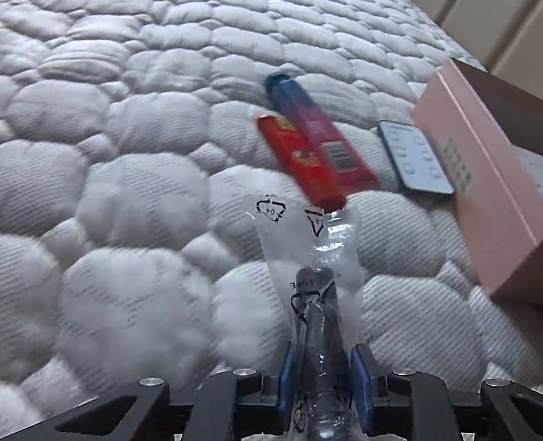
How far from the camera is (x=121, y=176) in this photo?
0.221 m

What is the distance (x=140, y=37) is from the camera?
34.7 cm

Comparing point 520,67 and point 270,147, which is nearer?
point 270,147

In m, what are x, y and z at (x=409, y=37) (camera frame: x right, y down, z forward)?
(0.196, -0.273, 0.563)

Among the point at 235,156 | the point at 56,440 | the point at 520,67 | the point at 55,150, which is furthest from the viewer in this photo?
the point at 520,67

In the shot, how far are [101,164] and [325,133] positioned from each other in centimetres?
14.8

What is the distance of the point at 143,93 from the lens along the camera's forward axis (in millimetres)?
287

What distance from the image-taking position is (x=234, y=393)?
0.088m

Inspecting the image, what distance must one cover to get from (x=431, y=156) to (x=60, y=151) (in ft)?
0.842

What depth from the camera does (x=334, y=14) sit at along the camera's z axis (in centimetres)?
53.7

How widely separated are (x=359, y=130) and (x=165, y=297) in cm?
20.8

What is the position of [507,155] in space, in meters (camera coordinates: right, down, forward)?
(0.143, -0.042, 0.231)

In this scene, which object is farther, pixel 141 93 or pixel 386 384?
pixel 141 93

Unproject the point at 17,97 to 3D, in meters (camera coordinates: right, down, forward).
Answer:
(-0.173, -0.084, 0.242)

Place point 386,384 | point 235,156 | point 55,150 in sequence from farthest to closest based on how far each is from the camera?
point 235,156, point 55,150, point 386,384

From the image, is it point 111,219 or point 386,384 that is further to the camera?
point 111,219

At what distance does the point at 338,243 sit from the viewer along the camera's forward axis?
17.2cm

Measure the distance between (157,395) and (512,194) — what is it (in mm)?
223

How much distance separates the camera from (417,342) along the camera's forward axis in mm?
195

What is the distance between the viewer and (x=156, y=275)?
0.606 feet

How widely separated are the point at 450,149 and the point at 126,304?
0.246 metres

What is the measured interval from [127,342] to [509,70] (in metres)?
0.601

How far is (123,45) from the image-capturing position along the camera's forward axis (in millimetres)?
328
